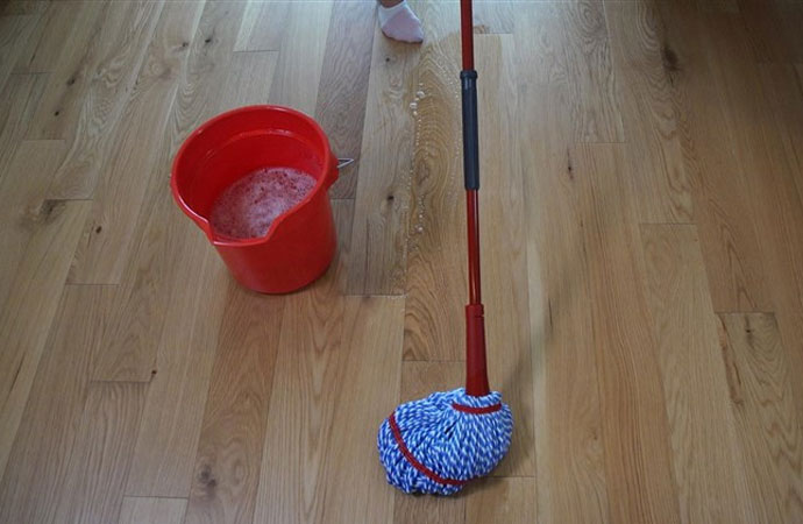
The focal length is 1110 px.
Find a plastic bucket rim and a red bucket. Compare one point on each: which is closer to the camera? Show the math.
Plastic bucket rim: at (279, 218), depth ≈ 176.7 cm
Red bucket: at (242, 157), depth ≈ 198.2 cm
Comparison: 176.7 < 198.2
Answer: plastic bucket rim
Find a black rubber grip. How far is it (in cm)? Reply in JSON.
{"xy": [470, 129], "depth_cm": 170.0}
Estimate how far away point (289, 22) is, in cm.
241.1
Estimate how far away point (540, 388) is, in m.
1.85
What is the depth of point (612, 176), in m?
2.09
